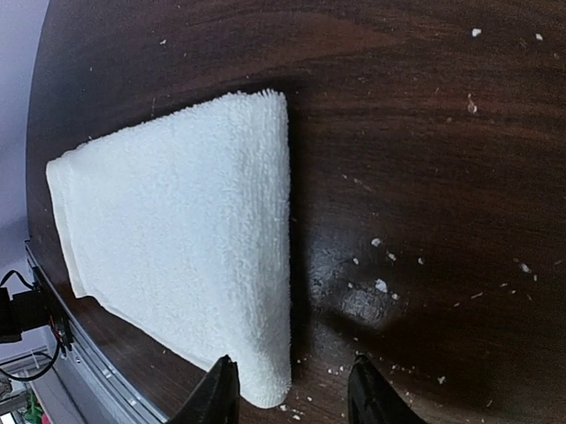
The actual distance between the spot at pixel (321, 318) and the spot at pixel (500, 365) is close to seven centimetres.
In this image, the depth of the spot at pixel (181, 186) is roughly thirteen centimetres.
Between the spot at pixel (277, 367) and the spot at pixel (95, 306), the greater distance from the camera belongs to the spot at pixel (95, 306).
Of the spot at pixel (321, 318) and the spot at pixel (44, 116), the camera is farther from the spot at pixel (44, 116).
